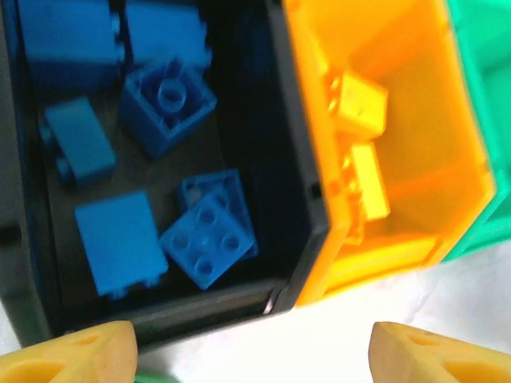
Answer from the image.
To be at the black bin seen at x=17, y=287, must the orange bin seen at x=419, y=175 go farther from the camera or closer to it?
closer
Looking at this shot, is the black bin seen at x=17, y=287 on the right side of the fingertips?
no
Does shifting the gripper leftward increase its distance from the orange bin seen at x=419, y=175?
yes
